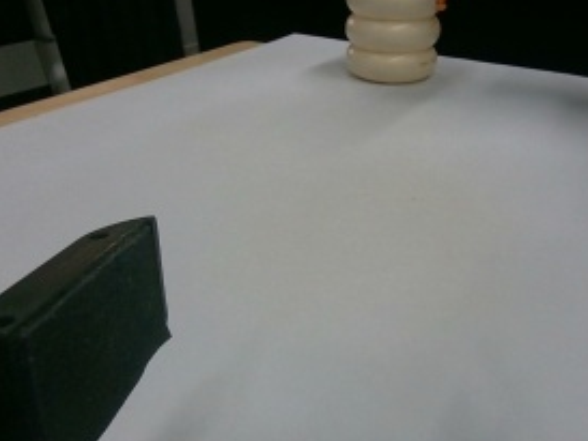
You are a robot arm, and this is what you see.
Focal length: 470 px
**Please report the distance between the lens and the point at (533, 304).**
21.8 cm, roughly.

**Please report the distance between the lens and the point at (406, 100).**
45.9 cm, roughly.

**Please report the distance between the lens and the point at (498, 336).**
20.3 cm, roughly.

**Please report the distance between the lens and the point at (328, 233).**
27.6 cm, roughly.

**Please report the distance between the lens and the point at (102, 37).**
229.0 cm, roughly.

**Please report the distance between the lens and the point at (554, 164).**
33.8 cm, roughly.

**how far away is the point at (425, 366) from the camera in this shot**
About 19.2 cm from the camera.

